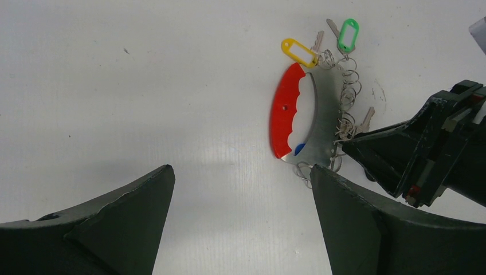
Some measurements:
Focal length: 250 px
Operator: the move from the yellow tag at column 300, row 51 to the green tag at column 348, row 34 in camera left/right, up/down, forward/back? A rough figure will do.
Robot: Right by 68 millimetres, up by 30 millimetres, forward by 19 millimetres
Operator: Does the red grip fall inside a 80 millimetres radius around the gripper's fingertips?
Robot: No
